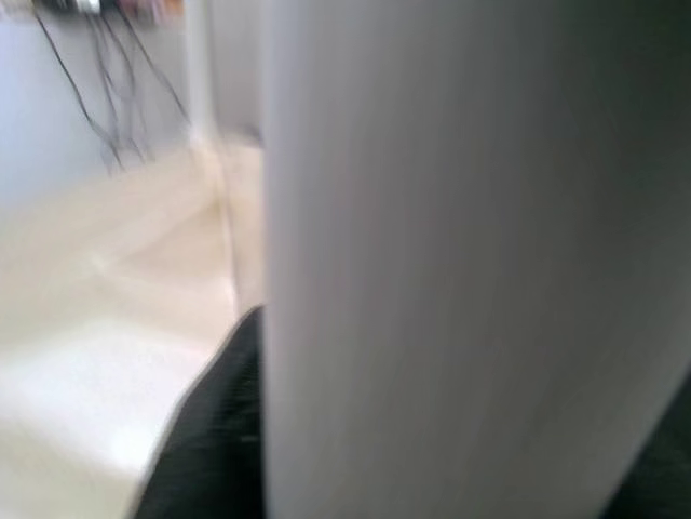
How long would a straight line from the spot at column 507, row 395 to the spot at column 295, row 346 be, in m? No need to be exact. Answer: 0.03 m
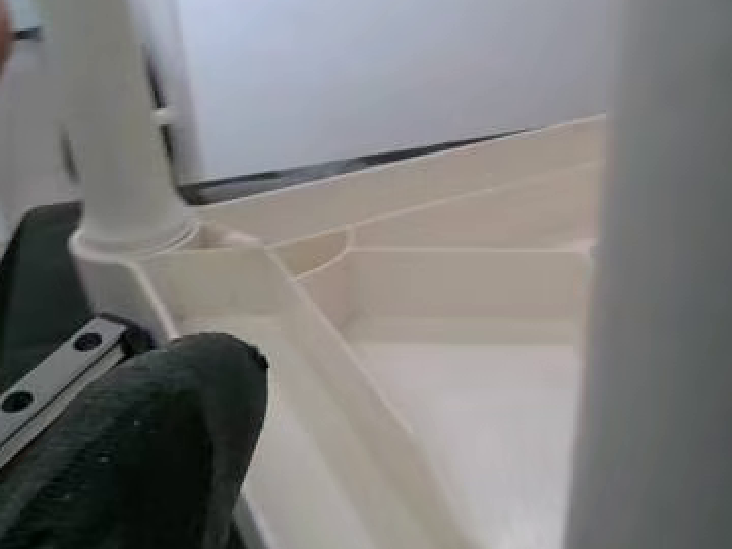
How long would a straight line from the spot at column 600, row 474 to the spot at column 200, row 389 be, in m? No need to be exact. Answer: 0.05 m
